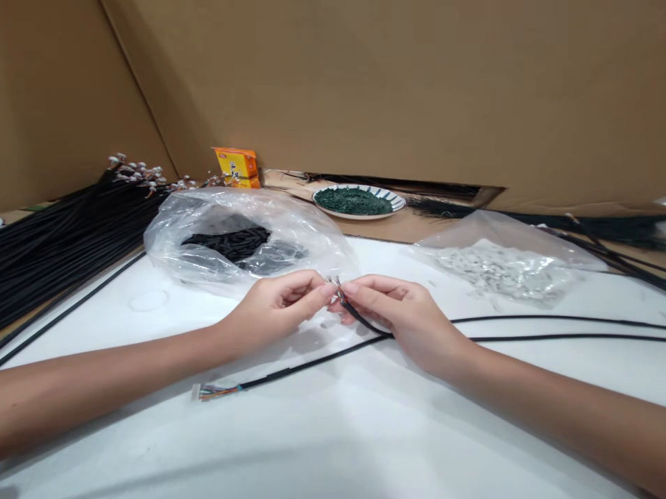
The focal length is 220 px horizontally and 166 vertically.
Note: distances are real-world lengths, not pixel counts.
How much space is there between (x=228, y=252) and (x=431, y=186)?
52.0 centimetres

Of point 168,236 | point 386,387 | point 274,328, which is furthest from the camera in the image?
point 168,236

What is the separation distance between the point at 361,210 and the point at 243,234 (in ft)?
0.752

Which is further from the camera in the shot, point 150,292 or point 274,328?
point 150,292

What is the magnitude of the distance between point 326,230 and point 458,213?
311 millimetres

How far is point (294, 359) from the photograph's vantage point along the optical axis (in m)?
0.190

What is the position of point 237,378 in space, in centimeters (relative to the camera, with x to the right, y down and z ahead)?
(-8.0, 14.3, 17.0)

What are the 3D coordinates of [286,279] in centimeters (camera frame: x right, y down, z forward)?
(-3.8, 3.2, 17.3)

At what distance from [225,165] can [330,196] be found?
9.27 inches

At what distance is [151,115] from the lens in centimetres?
42.2

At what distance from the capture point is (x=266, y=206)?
0.253 metres

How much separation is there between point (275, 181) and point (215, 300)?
0.456 m

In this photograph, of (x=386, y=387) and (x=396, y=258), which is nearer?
(x=386, y=387)

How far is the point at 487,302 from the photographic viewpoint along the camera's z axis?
280 millimetres

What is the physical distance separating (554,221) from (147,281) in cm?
67.3

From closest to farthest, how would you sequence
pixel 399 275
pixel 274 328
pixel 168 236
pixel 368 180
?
1. pixel 274 328
2. pixel 168 236
3. pixel 399 275
4. pixel 368 180

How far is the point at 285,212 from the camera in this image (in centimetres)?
26.1

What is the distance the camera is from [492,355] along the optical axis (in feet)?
0.538

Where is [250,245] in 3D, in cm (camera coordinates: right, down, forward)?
(-12.3, -0.8, 31.2)

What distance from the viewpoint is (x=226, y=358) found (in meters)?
0.154

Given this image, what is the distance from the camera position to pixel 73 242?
25.5 centimetres

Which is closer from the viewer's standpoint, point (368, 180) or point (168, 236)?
point (168, 236)

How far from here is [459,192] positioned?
1.771 ft
